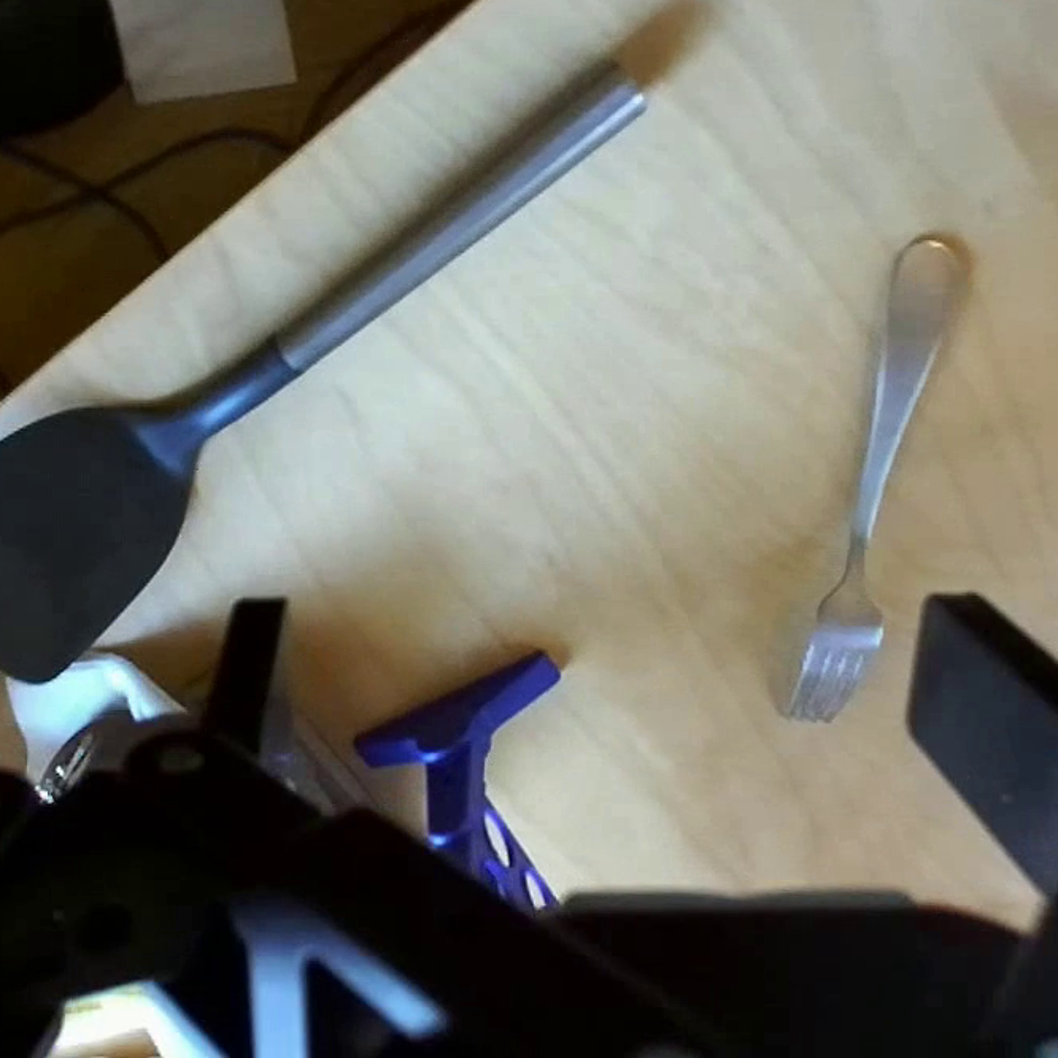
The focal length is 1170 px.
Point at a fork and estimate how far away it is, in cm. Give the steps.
Position in the image: (901, 377)
Edges: (821, 722), (941, 238)
Span in pixels = √((941 − 821)² + (722 − 238)²) = 499 px
Physical span ≈ 20.8 cm
Distance from the camera = focal length × physical span ÷ span in pixels = 1170 × 20.8 ÷ 499 = 48.8 cm
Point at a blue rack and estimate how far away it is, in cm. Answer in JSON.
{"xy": [463, 733], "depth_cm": 50.0}
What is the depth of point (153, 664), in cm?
52.8
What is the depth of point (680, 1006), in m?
0.083
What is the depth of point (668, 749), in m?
0.525
